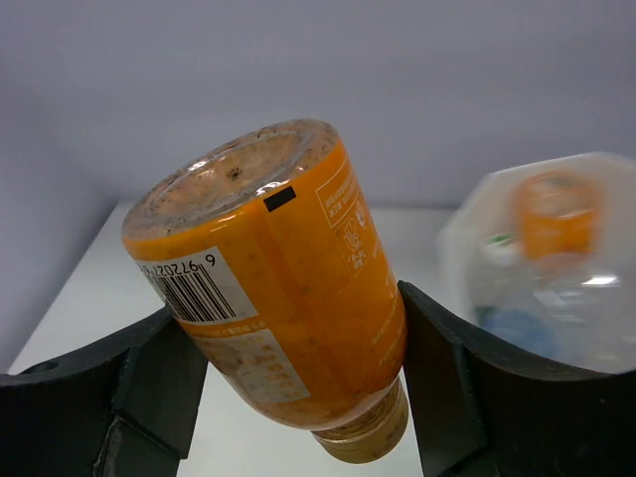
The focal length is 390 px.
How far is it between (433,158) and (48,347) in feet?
2.466

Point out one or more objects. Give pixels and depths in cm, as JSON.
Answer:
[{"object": "bin", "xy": [597, 298], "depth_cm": 36.8}]

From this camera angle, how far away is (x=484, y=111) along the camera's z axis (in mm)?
535

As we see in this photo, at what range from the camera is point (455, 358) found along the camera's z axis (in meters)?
0.086

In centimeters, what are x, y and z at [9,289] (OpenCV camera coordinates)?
(-58.6, 9.1, 73.3)

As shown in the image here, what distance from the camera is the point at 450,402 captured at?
9.0 cm

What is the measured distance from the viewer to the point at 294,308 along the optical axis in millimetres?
86

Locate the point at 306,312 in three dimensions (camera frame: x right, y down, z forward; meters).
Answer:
(-0.003, 0.016, 0.088)

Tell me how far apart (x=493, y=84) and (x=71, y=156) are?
0.837 meters

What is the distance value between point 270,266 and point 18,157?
878 mm

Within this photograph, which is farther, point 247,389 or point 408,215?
point 408,215

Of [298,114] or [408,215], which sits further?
[408,215]

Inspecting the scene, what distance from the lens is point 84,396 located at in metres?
0.067

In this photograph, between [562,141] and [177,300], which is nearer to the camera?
[177,300]

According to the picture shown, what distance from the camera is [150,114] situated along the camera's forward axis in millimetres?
689

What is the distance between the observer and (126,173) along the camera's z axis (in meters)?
0.849

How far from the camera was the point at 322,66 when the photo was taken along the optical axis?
1.762ft

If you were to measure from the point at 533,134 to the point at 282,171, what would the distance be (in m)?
0.569
